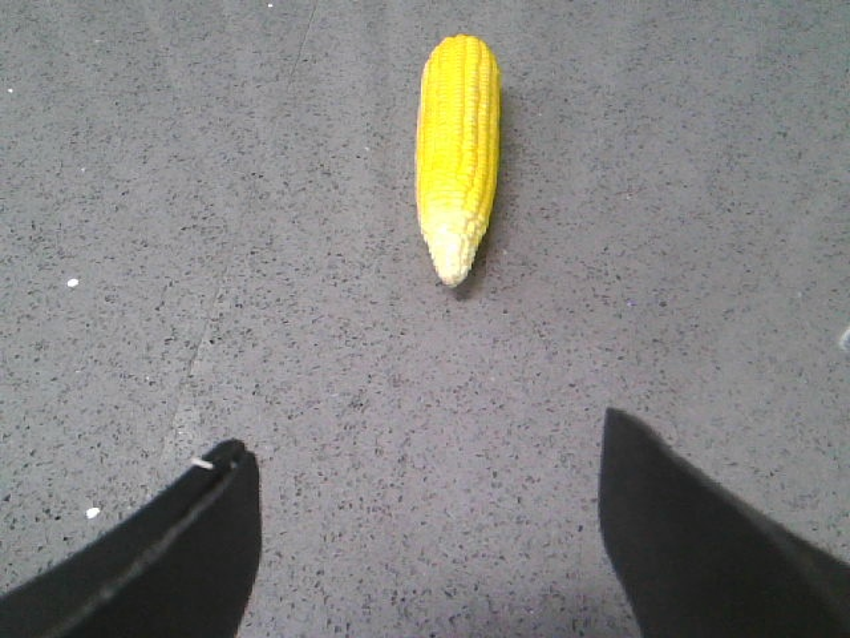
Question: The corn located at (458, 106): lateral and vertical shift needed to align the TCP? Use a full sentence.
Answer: To face the corn head-on, the hand should translate 0.016 m to the right and 0.045 m up.

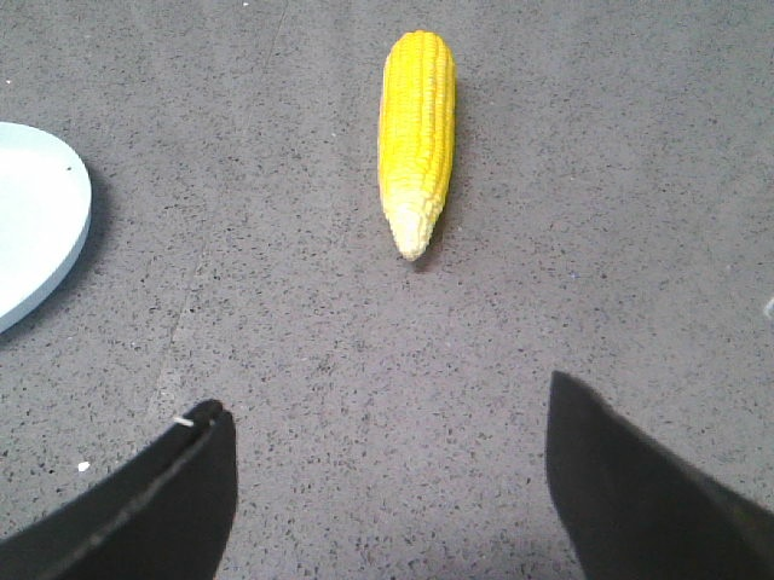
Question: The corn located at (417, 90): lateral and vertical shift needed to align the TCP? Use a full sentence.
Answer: To face the corn head-on, the hand should translate 0.017 m to the right and 0.049 m up.

